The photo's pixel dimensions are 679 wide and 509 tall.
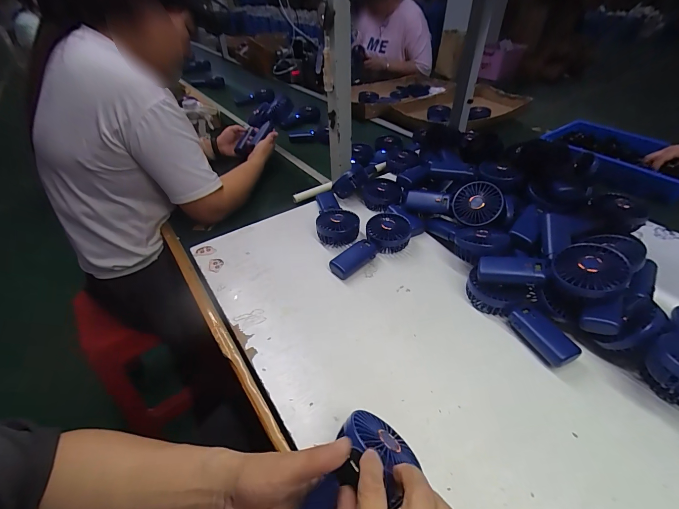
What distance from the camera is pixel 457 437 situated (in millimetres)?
386

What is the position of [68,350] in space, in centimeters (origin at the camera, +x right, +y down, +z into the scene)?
(-76.5, 27.2, 91.8)

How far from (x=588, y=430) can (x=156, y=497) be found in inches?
18.88

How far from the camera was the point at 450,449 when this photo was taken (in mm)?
377

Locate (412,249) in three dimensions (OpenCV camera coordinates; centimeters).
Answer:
(14.7, -0.9, 65.6)

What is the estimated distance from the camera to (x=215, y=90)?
1784 millimetres

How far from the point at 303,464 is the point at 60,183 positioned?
0.732 m

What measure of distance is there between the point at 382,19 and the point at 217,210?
6.962 feet

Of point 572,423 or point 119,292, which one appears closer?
point 572,423

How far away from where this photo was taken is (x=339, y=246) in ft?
2.163

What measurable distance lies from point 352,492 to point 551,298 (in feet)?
1.335

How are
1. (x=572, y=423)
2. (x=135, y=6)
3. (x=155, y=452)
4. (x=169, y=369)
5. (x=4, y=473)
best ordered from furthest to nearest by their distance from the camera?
(x=169, y=369) → (x=135, y=6) → (x=572, y=423) → (x=155, y=452) → (x=4, y=473)

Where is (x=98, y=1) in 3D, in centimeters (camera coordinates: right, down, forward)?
(-48.4, -50.7, 65.3)

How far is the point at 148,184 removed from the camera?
0.721 meters

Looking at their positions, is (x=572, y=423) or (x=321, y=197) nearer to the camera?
(x=572, y=423)

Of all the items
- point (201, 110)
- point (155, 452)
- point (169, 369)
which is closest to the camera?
point (155, 452)

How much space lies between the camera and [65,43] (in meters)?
0.629

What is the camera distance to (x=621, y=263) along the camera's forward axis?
435 millimetres

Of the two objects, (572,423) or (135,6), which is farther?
(135,6)

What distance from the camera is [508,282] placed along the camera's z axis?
49.4cm

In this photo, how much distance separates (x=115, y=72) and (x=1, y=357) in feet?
2.781

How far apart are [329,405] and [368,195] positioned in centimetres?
46.5

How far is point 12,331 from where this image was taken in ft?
3.077
